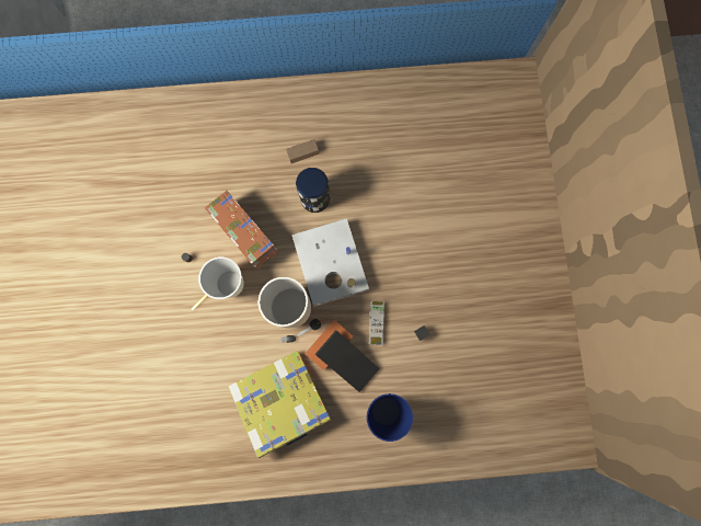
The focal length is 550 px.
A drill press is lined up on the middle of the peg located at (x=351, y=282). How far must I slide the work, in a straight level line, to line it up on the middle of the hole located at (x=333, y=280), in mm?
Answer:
39 mm
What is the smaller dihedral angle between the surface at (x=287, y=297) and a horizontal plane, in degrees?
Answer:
1°
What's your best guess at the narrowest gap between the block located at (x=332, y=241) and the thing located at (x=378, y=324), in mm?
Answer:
24 mm
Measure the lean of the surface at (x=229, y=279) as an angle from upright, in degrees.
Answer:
90°
